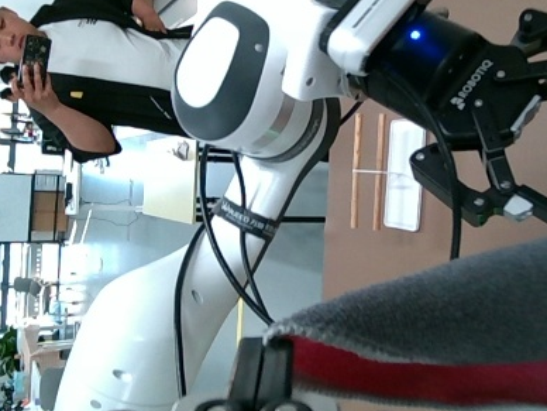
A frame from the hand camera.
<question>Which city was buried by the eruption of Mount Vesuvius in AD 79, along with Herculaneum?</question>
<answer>Pompeii.</answer>
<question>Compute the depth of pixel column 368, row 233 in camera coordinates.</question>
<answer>131.1 centimeters.</answer>
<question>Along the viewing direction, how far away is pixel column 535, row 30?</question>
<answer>36.5 centimeters.</answer>
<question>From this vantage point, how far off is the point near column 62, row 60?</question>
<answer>187.5 centimeters.</answer>
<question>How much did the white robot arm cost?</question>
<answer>I can't tell from the photo.</answer>
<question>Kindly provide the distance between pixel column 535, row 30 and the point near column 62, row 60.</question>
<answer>179.9 centimeters.</answer>
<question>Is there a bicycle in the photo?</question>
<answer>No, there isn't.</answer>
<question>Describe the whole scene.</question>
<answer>The view is turned on its side and shows a white robot arm with a black gripper beside a brown work surface holding two thin wooden sticks and a white tray. A grey and red cloth is in the foreground. Behind the arm, someone in a dark top over a white shirt is holding up a device in a bright room with furniture.</answer>
